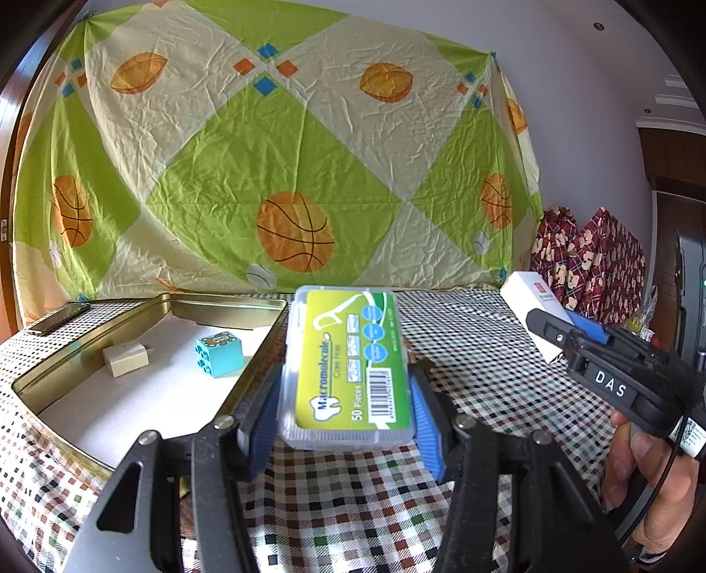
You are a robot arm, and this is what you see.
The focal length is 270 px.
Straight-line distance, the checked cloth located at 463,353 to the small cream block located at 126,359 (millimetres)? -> 401 millimetres.
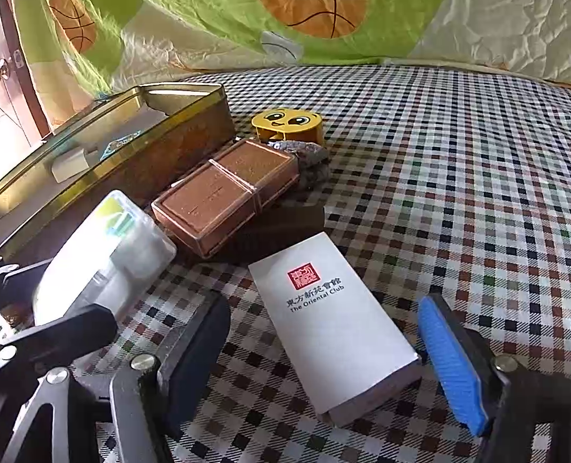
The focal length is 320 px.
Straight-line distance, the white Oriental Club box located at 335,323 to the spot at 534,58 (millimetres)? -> 439 millimetres.
